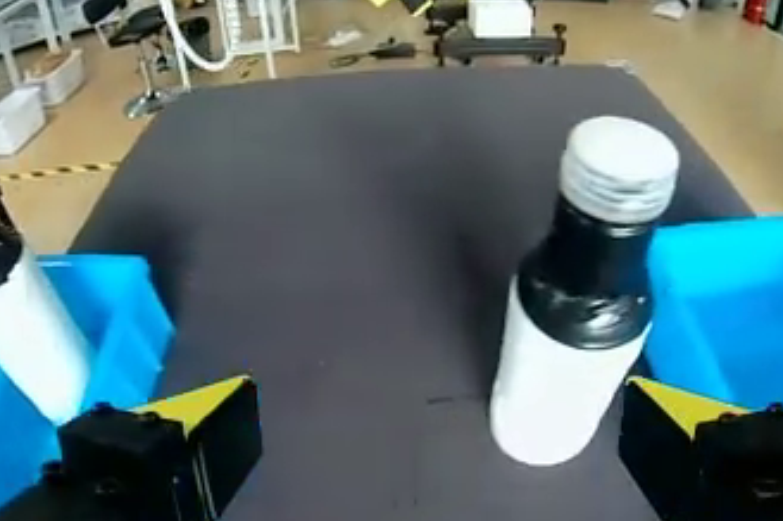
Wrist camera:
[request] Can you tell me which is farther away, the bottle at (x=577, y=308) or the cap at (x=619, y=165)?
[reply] I think the bottle.
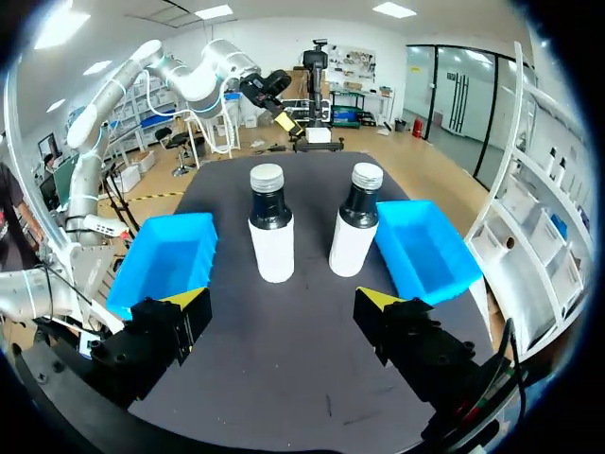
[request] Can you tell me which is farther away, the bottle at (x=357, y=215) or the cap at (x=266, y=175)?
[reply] I think the bottle.
